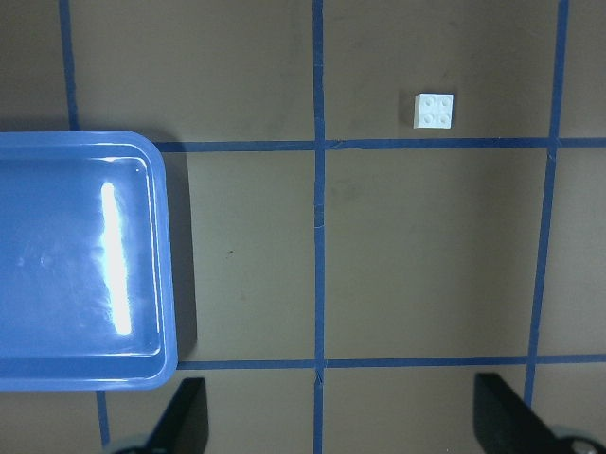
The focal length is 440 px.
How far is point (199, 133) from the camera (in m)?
0.441
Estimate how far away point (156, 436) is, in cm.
11.2
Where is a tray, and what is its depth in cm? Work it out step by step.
Pixel: (85, 260)
Opposite edges: (89, 131), (89, 390)
Apparent span = 390 - 131 = 259 px
Actual span: about 26.4 cm
Depth = focal length * actual span / apparent span = 440 * 26.4 / 259 = 44.8 cm
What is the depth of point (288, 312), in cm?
47.7
